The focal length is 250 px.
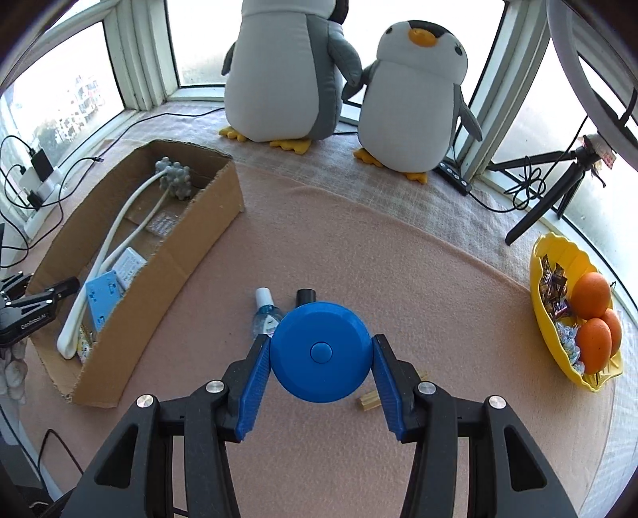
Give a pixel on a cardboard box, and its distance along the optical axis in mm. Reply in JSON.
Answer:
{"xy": [188, 255], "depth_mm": 189}

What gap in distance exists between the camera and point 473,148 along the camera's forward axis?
10.69 inches

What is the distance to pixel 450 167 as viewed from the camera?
0.319 meters

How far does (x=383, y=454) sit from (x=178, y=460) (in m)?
0.169

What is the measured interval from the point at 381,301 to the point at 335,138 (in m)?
0.258

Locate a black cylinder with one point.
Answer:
(306,296)

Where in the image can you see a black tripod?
(550, 191)

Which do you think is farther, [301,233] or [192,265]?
[301,233]

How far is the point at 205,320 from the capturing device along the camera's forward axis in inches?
7.61

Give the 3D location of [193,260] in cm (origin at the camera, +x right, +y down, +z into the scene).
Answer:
(-11.4, -1.5, 20.1)

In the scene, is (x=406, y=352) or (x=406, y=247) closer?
(x=406, y=352)

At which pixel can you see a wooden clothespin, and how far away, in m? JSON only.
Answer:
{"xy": [369, 401], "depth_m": 0.163}

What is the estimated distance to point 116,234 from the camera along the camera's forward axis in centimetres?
22.2

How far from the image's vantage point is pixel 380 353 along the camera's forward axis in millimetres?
99

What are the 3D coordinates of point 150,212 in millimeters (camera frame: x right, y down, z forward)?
(-200, -77, 234)

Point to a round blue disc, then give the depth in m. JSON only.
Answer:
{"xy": [321, 353], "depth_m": 0.109}

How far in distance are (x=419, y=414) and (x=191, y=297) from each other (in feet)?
0.665

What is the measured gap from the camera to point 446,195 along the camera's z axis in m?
0.290

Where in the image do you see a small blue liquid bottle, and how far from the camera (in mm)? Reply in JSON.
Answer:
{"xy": [265, 315], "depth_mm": 185}

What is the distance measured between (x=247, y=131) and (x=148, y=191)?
160 mm

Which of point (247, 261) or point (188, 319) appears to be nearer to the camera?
point (188, 319)

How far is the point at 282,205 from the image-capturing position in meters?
0.255

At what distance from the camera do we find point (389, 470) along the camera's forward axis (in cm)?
14.6
